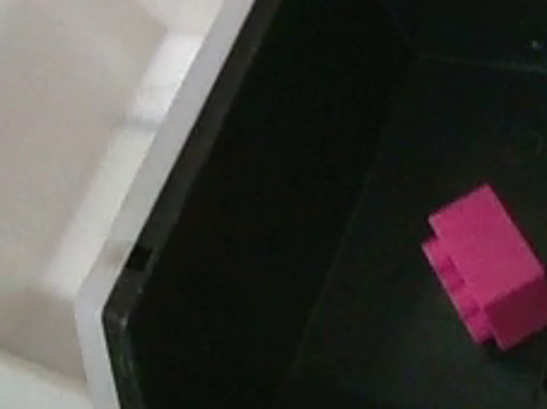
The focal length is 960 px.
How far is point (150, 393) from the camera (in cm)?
24.3
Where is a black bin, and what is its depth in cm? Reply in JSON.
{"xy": [442, 44], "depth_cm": 31.9}
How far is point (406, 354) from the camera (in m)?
0.28
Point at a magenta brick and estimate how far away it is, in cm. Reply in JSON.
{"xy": [478, 253], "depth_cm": 25.2}
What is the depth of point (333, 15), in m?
0.29
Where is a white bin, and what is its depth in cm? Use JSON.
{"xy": [71, 80], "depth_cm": 36.1}
